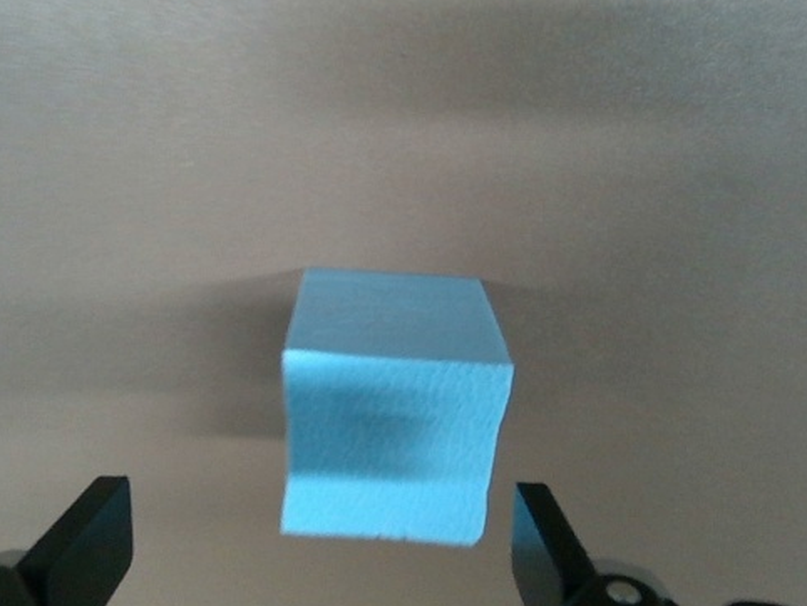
What is the two-direction offset between the gripper axis and the blue block at (397, 360)?
(1) 0.7 in to the right / 1.7 in up (2) 0.7 in to the right / 1.7 in down

(1) 0.7 in to the right / 1.7 in up

